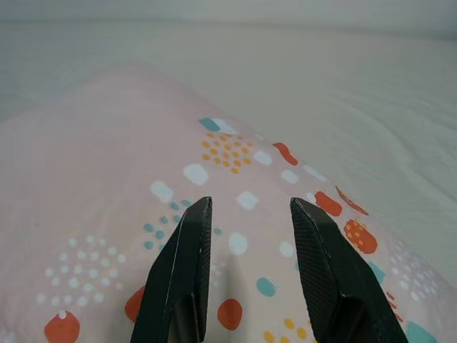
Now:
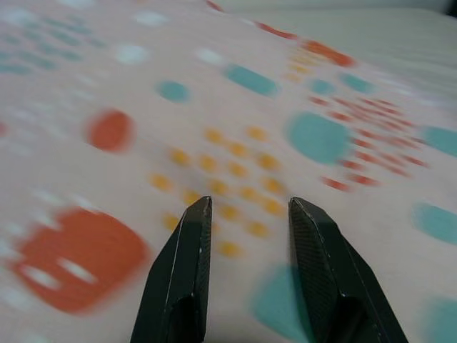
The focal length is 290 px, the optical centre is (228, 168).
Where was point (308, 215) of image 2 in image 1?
on the gripper
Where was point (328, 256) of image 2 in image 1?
on the gripper
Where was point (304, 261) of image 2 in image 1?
on the gripper
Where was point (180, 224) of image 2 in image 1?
on the gripper
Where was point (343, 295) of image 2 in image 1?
on the gripper
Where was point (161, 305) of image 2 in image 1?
on the gripper
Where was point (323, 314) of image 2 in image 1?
on the gripper
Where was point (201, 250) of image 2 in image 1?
on the gripper
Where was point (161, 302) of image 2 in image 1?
on the gripper
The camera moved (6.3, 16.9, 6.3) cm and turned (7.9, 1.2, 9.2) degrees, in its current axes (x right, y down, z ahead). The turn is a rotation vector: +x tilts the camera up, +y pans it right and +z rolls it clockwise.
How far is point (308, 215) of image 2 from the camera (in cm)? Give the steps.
In image 1: it moves with the camera, so can't triangulate
Depth ≈ 9.0 cm
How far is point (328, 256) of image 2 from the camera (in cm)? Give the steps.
In image 1: it moves with the camera, so can't triangulate
Depth ≈ 7.5 cm
